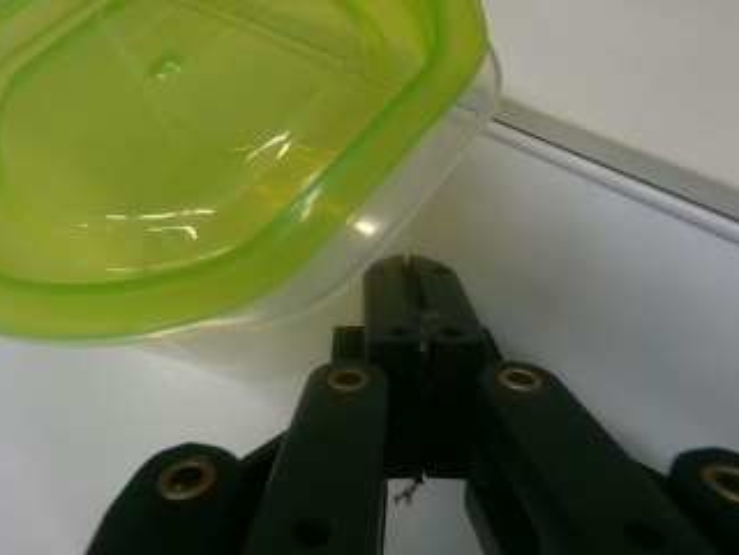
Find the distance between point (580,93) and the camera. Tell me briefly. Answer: 13.4 centimeters or so.
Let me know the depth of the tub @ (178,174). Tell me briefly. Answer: 14.8 centimeters, roughly.
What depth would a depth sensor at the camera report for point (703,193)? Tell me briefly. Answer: Maybe 12.1 centimeters.
